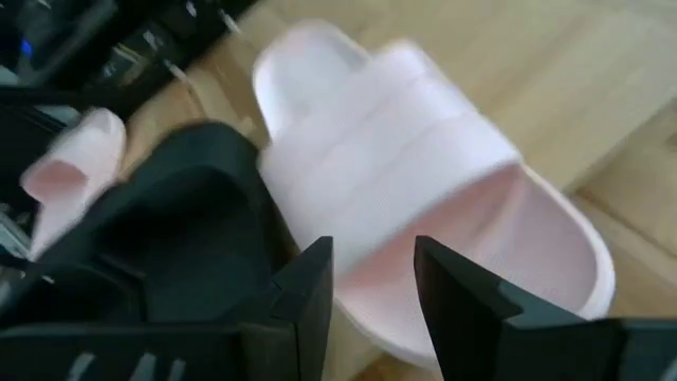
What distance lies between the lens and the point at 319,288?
0.076m

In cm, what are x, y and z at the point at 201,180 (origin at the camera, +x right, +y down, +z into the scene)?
(-8.1, -0.7, 19.4)

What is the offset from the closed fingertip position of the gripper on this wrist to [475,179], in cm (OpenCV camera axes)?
(4.0, -2.3, 2.2)

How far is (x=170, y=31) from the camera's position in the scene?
499mm

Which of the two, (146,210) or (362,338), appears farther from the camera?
(146,210)

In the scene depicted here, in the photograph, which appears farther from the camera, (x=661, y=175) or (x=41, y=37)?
(x=41, y=37)

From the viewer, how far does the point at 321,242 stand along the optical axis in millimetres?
98

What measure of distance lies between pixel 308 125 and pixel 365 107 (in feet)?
0.099

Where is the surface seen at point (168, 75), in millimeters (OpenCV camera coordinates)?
(-268, -177, 518)

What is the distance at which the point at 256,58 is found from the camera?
430 millimetres

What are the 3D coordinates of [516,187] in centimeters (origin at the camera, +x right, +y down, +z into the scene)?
(6.8, -0.2, 13.6)

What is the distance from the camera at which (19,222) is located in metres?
0.505

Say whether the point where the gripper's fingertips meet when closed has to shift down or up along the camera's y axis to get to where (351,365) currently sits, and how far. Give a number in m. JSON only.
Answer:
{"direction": "down", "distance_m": 0.063}

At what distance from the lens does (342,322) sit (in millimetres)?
170

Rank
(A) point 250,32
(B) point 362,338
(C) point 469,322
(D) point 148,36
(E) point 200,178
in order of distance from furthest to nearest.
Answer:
(D) point 148,36, (A) point 250,32, (E) point 200,178, (B) point 362,338, (C) point 469,322

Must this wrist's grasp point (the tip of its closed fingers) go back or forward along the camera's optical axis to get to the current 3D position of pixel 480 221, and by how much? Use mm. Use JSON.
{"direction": "forward", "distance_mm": 30}

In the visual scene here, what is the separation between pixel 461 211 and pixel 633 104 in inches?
3.96

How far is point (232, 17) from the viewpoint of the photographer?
0.512 metres

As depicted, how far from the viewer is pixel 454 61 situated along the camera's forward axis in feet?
0.714

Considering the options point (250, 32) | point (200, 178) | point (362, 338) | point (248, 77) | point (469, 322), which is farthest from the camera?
point (250, 32)

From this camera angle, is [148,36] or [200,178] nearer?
[200,178]

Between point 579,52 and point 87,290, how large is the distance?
306mm

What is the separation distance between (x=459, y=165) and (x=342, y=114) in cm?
6.3

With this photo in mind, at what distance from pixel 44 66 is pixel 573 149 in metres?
0.920

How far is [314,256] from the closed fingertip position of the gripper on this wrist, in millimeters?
28

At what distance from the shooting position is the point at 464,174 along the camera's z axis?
12.8 cm

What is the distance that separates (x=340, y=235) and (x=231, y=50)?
425mm
